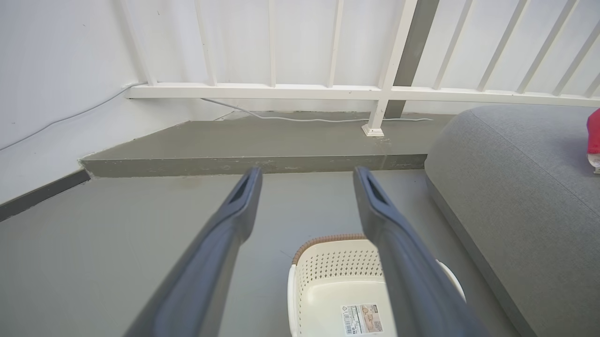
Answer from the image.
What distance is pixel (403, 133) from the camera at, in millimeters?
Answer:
925 millimeters
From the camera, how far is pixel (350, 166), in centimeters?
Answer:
81.7 centimeters
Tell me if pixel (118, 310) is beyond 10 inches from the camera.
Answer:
yes
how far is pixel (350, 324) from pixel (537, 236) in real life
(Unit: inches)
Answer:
15.1 inches
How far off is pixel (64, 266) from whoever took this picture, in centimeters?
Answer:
51.7 centimeters
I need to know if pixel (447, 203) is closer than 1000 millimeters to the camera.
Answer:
yes
